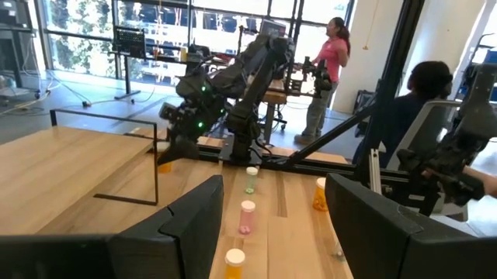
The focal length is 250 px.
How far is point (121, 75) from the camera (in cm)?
434.0
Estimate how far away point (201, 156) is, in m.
0.76
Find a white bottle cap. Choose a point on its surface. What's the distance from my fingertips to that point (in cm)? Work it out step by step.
Where the fingertips would meet: pixel (274, 185), depth ≈ 11.0 cm
White bottle cap: pixel (235, 255), depth ≈ 35.2 cm
Forward = object depth − fingertip depth = 35.2 − 11.0 = 24.2 cm
Right of the fingertips ≈ -3.1 cm
Down from the fingertips ≈ 14.1 cm
Distance = √(forward² + right² + down²) = √(24.2² + (-3.1)² + 14.1²) = 28.2 cm
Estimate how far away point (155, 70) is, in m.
4.28
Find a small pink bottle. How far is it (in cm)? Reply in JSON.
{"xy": [247, 204], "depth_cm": 47.5}
